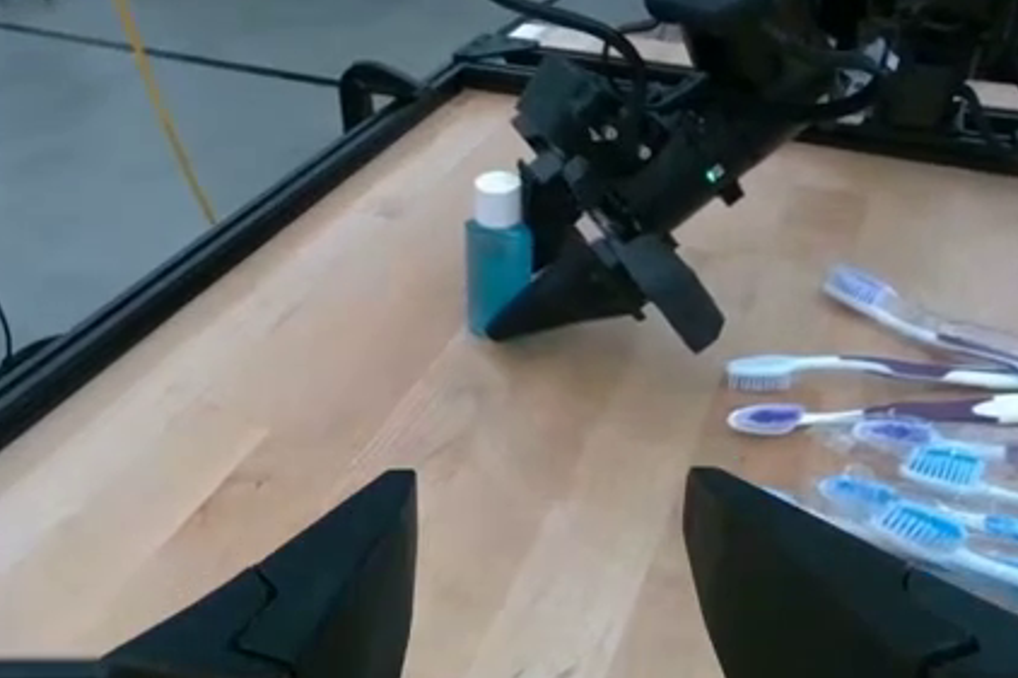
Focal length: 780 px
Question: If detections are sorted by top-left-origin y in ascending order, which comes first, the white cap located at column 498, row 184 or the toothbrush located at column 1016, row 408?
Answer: the white cap

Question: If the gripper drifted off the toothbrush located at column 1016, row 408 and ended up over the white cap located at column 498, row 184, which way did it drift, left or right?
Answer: left

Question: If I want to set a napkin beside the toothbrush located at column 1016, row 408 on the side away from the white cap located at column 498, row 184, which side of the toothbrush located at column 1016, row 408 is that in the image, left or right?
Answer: right

